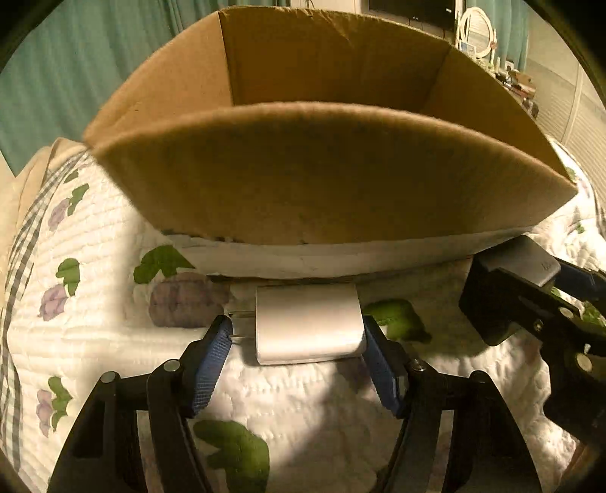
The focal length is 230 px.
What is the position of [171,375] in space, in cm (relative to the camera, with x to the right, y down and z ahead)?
(-4.3, 4.1, 6.6)

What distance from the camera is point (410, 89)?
0.174m

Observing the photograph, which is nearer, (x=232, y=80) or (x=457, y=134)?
(x=457, y=134)

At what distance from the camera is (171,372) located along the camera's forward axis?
0.067 m

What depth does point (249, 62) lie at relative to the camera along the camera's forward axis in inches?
5.69

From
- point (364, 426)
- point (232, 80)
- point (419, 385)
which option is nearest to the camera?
point (419, 385)

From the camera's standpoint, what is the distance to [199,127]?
0.105 feet

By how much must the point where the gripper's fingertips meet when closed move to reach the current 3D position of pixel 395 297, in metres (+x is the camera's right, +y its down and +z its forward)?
(0.062, -0.011, 0.001)

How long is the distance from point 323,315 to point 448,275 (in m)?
0.102

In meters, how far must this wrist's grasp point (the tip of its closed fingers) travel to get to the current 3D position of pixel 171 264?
0.083

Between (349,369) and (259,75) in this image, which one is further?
(259,75)

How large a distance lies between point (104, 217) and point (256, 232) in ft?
0.570

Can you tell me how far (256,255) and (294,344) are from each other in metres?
0.044

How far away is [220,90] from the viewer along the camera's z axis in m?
0.134

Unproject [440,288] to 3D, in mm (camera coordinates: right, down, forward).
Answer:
(99, 20, 135)

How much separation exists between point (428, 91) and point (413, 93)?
2.0 centimetres

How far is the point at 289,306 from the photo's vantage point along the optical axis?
10.8 cm

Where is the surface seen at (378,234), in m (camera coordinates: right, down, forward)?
(0.027, -0.008, 0.072)

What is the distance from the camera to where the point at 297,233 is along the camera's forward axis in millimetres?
67

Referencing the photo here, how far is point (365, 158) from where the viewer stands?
1.64 inches

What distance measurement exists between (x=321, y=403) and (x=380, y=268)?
0.072m

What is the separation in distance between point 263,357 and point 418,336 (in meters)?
0.091

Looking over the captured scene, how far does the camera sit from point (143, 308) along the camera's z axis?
11.7 centimetres

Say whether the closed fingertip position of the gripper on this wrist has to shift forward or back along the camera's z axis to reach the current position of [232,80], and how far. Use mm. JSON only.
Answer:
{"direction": "forward", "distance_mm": 29}

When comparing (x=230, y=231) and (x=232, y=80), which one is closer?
(x=230, y=231)

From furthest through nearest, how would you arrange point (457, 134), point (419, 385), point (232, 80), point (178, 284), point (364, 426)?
point (232, 80) > point (178, 284) > point (364, 426) > point (419, 385) > point (457, 134)

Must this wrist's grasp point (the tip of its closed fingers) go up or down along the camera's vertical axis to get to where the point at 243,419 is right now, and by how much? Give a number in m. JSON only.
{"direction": "down", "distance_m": 0.041}
